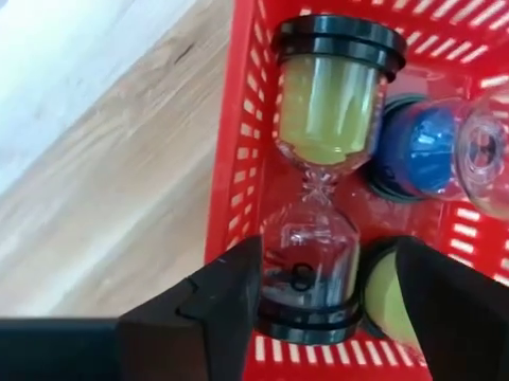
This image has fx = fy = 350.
The direction the small sand timer seen at column 340, row 52 must move sideways to be horizontally centred in the image is left.
Which way the small sand timer seen at column 340, row 52 moves to reach the red basket seen at column 481, row 41, left or right in the image: right.
